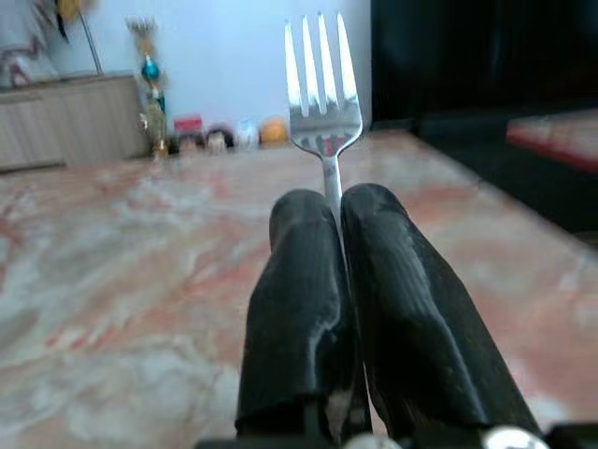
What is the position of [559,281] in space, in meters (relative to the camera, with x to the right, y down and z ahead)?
(0.210, 0.047, 0.302)

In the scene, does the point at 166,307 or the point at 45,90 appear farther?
the point at 45,90

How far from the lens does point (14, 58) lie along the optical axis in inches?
43.33

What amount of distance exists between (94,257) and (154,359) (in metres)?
0.21

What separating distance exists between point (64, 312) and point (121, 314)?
0.182ft

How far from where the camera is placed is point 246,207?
517 millimetres

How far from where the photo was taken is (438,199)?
0.48 meters

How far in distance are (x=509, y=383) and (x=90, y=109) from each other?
3.966 feet

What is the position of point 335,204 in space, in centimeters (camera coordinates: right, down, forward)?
(1.0, -0.5, 10.6)

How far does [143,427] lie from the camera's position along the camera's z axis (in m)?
0.21

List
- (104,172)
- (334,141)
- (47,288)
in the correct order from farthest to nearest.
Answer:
(104,172)
(47,288)
(334,141)

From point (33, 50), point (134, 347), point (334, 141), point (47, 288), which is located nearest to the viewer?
point (334, 141)

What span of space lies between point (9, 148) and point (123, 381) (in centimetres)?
91.3

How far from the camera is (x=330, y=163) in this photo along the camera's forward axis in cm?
11.5

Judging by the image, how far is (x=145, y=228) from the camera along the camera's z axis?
480mm

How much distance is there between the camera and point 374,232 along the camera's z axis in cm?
7.6

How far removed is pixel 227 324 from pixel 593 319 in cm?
26.0

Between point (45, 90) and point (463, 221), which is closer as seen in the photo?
point (463, 221)

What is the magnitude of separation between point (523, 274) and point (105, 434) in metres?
0.32

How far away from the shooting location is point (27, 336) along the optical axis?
0.30m

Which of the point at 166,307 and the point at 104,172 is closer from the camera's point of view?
the point at 166,307

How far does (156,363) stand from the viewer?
259 mm

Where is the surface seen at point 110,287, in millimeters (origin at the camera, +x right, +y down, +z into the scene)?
(-178, 62, 357)
